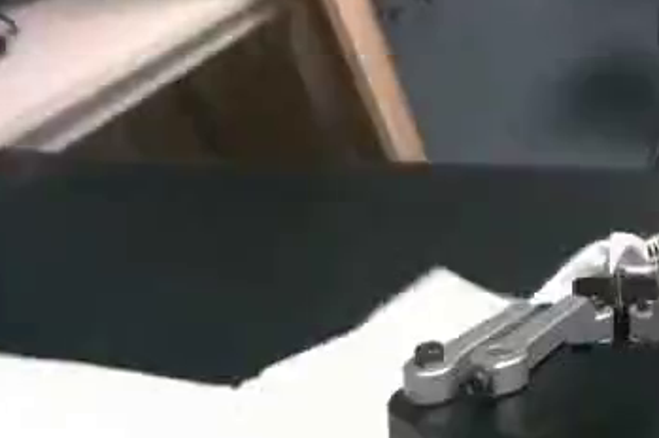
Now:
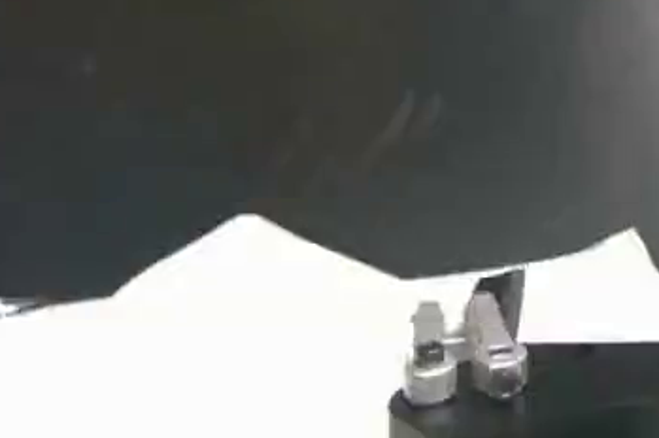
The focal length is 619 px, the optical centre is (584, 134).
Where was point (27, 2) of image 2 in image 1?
[69, 240]
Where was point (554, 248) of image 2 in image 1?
out of view
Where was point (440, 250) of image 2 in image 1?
out of view
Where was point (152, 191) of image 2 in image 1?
out of view
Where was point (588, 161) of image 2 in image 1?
out of view
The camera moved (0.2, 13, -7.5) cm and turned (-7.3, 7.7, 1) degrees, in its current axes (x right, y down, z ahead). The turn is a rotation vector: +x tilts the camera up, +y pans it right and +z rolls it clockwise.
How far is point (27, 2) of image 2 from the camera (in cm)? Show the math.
In image 1: (69, 240)
Lens distortion: too large to triangulate
Depth by eye ~ 46.2 cm
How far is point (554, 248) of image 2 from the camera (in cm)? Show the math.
In image 1: out of view, so can't triangulate
Depth by eye ~ 24.8 cm
